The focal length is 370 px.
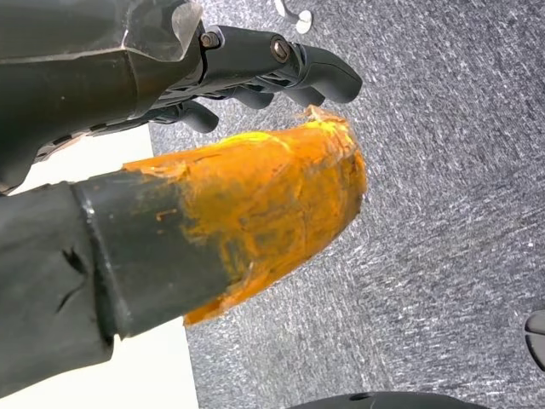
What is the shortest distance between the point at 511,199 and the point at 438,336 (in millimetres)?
229

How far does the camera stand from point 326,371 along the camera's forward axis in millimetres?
741

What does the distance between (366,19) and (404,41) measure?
0.292 ft

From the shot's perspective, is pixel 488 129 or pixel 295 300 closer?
pixel 488 129

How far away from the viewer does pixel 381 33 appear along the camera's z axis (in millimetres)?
609

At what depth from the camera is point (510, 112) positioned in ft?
1.56

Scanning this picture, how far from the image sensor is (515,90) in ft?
1.54

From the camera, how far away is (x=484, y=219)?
0.50 metres

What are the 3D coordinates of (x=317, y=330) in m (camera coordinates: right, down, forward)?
(0.091, 0.259, 0.757)

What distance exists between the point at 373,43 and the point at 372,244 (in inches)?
13.39

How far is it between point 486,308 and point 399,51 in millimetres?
402

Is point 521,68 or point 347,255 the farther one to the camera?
point 347,255

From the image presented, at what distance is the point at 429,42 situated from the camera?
55.0 cm

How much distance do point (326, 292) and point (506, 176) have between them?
1.252ft

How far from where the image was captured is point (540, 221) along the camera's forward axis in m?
0.46

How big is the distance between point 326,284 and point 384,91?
1.222 ft

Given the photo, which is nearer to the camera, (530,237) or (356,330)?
(530,237)

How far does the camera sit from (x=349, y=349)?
695 millimetres

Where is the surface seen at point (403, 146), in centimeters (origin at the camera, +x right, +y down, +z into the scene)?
(20.7, -9.1, 59.1)

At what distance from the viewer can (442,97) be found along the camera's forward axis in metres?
0.54

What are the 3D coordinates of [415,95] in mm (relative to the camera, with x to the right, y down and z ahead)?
(219, -166, 571)
